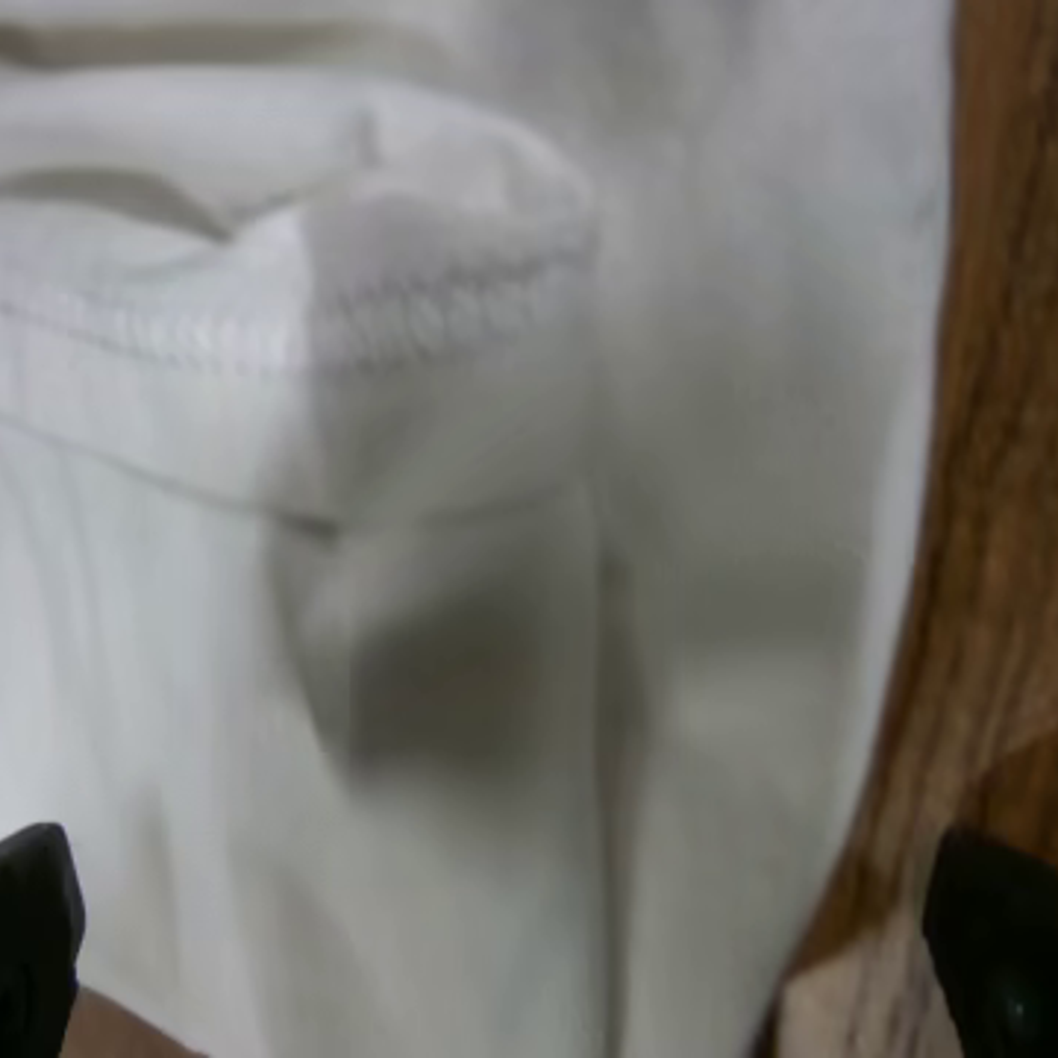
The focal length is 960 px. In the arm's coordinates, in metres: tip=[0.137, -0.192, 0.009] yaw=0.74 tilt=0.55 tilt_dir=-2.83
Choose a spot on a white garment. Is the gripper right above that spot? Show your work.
White garment: pixel (265, 377)
Going straight down, the gripper lands at: (527, 875)
Gap right in the picture ≈ -0.028 m
Gap up in the picture ≈ 0.048 m
Picture right, in the arm's axes = (cos(yaw), sin(yaw)) = (cos(0.74), sin(0.74)) = (0.738, 0.674)
Picture up, in the arm's axes = (-sin(yaw), cos(yaw)) = (-0.674, 0.738)
Move = gap right · picture right + gap up · picture up = -0.028 · (0.738, 0.674) + 0.048 · (-0.674, 0.738) = (-0.053, 0.017) m
New position = tip + move = (0.137, -0.192) + (-0.053, 0.017) = (0.084, -0.175) m
Length of the move = √((-0.053)² + 0.017²) = 0.056 m
Lined up (within 0.02 m)? 0.056 ≥ 0.02, so no
